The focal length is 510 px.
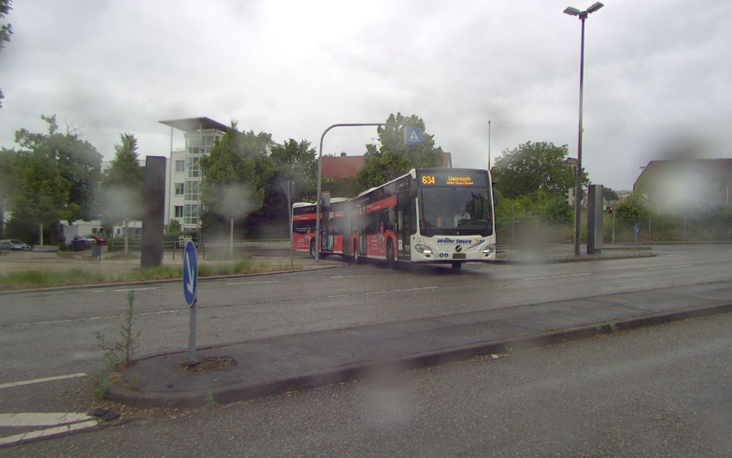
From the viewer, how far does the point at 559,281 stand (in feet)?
40.2

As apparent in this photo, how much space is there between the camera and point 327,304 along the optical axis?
8684 millimetres

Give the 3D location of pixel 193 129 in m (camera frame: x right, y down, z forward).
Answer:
(-24.33, -13.49, 70.33)

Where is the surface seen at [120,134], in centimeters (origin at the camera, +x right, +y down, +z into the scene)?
(-1588, -583, 3193)

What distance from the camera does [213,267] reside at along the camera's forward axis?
1452 cm

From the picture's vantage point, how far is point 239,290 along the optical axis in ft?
33.4

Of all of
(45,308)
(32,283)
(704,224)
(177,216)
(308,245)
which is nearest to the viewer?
(45,308)

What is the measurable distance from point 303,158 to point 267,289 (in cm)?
5788

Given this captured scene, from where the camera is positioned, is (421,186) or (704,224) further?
(704,224)

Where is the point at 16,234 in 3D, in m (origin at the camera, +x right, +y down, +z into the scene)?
(-43.17, 0.67, 60.35)

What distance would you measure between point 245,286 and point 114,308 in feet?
9.89

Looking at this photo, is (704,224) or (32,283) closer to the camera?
(32,283)

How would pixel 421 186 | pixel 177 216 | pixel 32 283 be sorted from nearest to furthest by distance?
pixel 32 283
pixel 421 186
pixel 177 216

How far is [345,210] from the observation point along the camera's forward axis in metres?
24.8

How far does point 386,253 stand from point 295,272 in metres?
4.34

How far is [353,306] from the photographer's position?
860 cm

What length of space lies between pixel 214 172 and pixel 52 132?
128 feet

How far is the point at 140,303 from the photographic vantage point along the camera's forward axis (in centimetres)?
854

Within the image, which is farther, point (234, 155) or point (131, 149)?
point (131, 149)

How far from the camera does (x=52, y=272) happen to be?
11.7m

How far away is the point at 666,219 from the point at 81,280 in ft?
143

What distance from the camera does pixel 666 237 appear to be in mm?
39783

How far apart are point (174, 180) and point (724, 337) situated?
74760 mm
